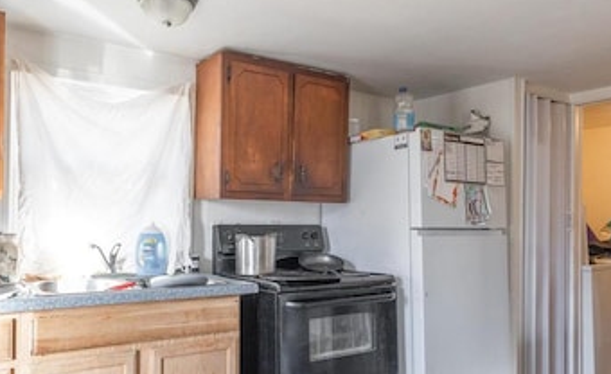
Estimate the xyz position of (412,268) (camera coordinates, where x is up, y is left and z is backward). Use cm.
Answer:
(-45, -55, -274)

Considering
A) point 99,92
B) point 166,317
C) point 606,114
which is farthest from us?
point 606,114

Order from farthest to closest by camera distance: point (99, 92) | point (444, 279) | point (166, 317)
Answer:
point (444, 279)
point (99, 92)
point (166, 317)

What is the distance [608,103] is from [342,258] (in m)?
2.26

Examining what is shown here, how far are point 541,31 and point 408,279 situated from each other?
4.49ft

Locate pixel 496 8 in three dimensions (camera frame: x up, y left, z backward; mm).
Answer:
(755, -789, -2317)

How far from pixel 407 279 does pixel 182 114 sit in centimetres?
153

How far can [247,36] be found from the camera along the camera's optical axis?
2.48 meters

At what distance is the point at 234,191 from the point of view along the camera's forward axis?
259 cm

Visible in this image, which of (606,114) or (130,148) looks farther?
(606,114)

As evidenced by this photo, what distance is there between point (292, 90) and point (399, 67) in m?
0.67

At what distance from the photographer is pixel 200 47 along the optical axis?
2.57 metres

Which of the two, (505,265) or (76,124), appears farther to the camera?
(505,265)

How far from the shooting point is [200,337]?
204 centimetres

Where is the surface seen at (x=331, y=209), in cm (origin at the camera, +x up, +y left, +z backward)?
(-16, -15, -326)

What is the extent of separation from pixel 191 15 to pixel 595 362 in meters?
3.59

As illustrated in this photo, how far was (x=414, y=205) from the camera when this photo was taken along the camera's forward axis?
2.74m

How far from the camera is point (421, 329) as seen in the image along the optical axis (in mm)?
2678

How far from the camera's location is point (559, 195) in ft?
12.4

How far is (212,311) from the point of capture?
6.88ft

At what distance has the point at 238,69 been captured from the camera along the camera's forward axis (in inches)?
104

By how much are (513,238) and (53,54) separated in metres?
2.90
